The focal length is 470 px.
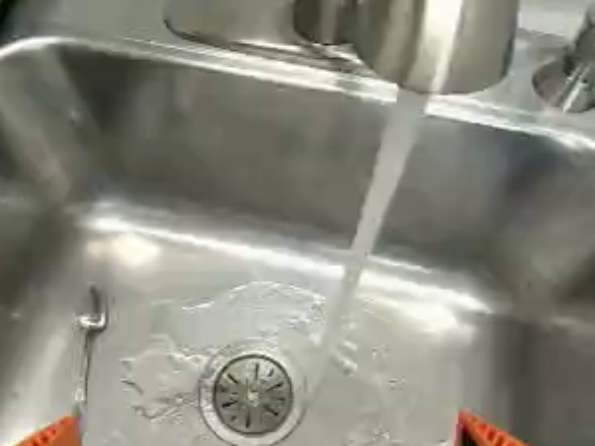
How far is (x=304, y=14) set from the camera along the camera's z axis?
1.265 feet

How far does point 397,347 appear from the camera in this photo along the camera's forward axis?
1.654 ft

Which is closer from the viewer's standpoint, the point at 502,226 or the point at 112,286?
the point at 502,226

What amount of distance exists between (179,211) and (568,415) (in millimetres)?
425

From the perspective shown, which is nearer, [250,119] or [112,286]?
[250,119]

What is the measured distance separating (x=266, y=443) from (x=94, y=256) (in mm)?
278

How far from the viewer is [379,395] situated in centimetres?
48.2

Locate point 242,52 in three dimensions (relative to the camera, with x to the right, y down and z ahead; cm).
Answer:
(-4.5, -13.0, 40.5)

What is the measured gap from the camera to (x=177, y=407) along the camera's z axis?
46.0 cm

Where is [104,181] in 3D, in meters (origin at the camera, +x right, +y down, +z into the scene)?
(-0.206, -0.042, 0.507)

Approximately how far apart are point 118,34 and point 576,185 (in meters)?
0.386

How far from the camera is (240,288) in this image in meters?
0.519

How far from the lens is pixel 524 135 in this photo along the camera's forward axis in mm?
398

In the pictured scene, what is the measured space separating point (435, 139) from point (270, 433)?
0.316 meters

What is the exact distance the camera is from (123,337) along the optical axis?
486mm

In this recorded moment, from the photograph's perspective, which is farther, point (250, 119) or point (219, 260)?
point (219, 260)

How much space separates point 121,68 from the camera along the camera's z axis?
413 millimetres
